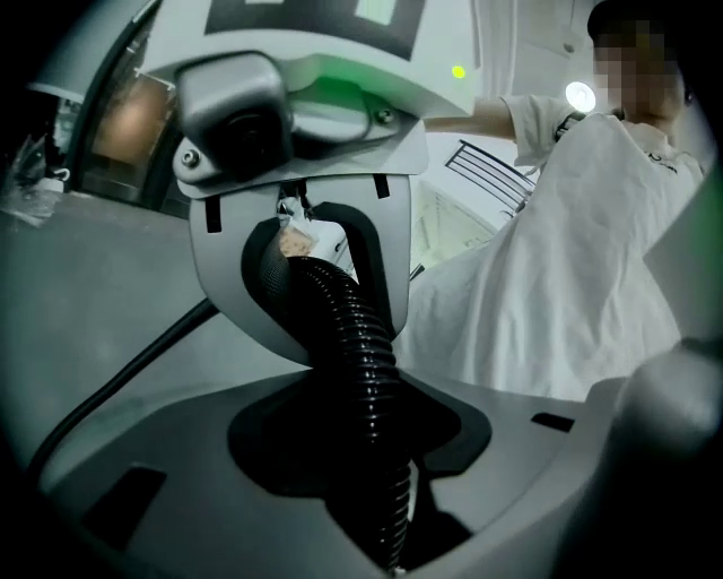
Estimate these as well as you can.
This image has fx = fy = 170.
Looking through the camera, pixel 430,184 is about 2.71 m away.
Seen from the camera, pixel 452,206 lies at a depth of 2.67 m.
Taking depth into account, pixel 489,162 and pixel 452,206 are 1.21 m apart.
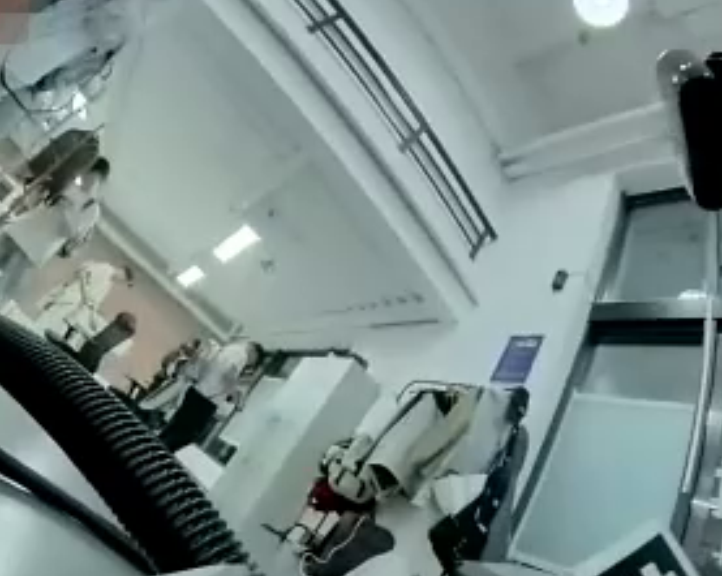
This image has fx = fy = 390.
Looking through the camera, pixel 426,230 is about 3.35 m away.
Seen from the camera, pixel 686,470 lies at a depth of 1.62 m.
Taking depth into account, pixel 321,277 and pixel 686,470 are 3.94 m apart.
